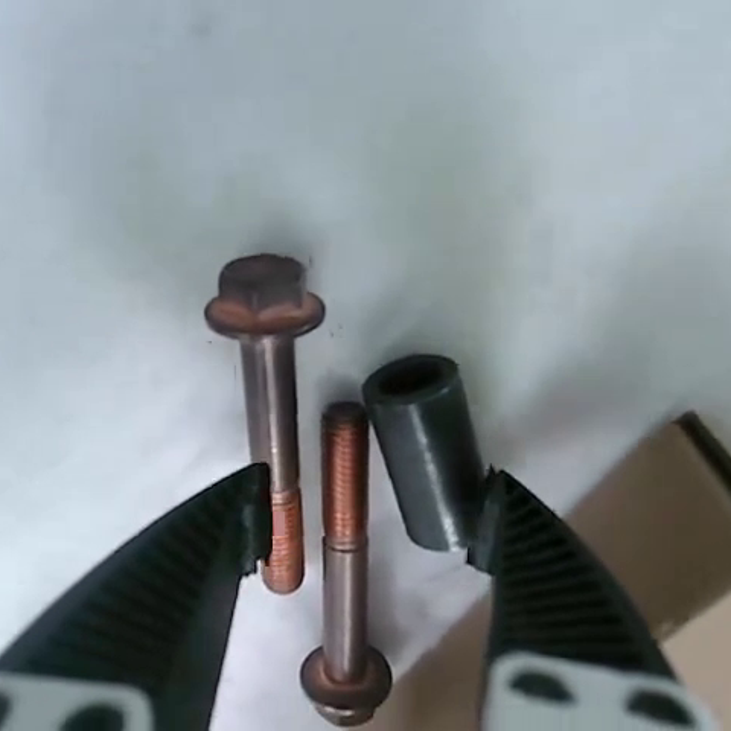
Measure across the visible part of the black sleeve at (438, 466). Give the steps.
Physical span ≈ 1.8 cm
Edges: (392, 482), (478, 454)
Span in the image = √((478 - 392)² + (482 - 454)²) = 90 px
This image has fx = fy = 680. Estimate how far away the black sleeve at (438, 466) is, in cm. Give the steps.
Depth = focal length × physical span / span in the image = 680 × 1.8 / 90 = 13.6 cm
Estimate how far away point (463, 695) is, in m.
0.17
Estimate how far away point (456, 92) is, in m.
0.11
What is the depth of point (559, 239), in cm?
12.5
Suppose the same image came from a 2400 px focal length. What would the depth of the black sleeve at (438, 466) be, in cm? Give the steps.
Depth = focal length × physical span / span in the image = 2400 × 1.8 / 90 = 48.0 cm
